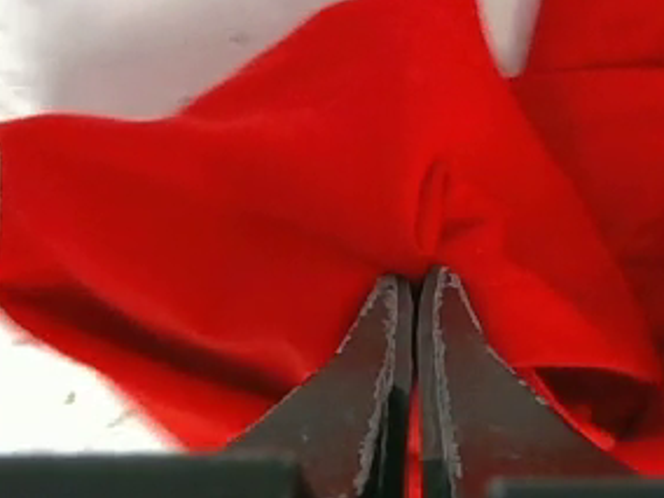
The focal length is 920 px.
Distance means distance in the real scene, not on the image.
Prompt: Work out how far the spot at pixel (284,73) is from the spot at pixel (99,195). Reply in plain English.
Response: It's about 4.2cm.

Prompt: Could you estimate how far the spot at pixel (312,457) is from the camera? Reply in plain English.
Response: It's about 8.0cm away.

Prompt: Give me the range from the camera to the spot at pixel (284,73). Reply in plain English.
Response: 18.1cm or so.

